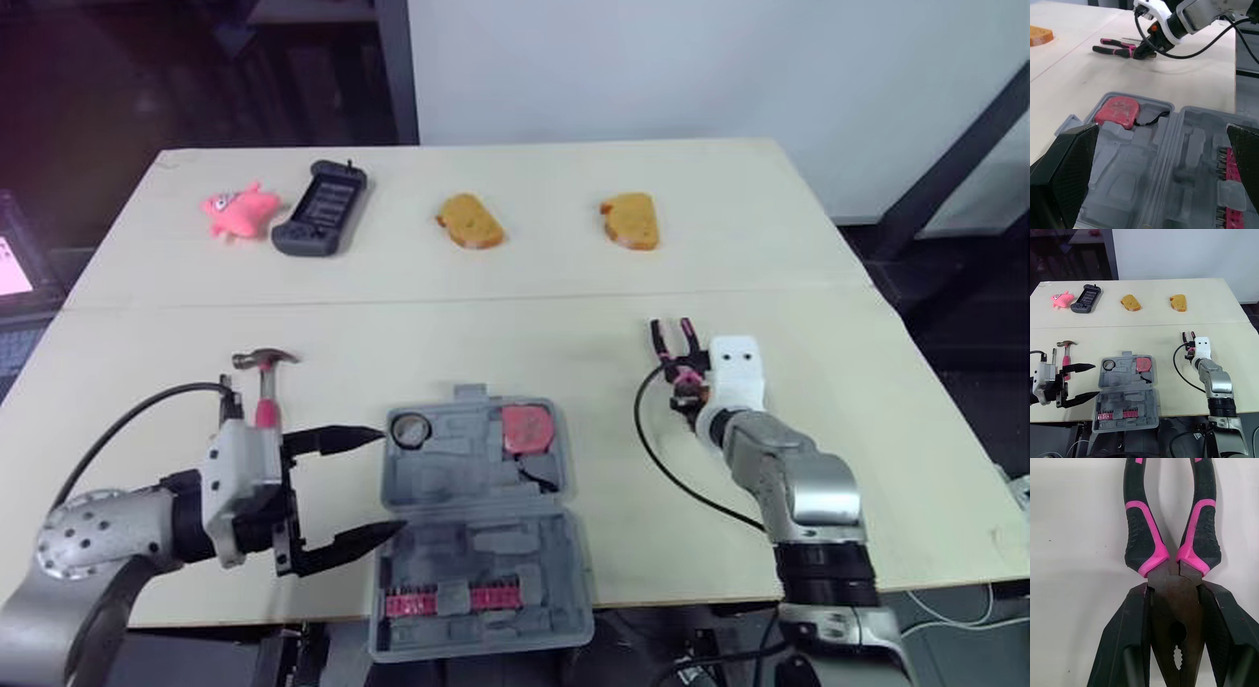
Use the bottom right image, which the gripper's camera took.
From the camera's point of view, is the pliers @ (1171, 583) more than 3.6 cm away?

yes

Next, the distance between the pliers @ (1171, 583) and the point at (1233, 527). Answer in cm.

6.1 cm

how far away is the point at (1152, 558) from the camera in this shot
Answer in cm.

8.9 cm

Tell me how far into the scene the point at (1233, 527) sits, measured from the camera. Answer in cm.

11.3 cm

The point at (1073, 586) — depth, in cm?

10.5 cm

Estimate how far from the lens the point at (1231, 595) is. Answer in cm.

7.1 cm

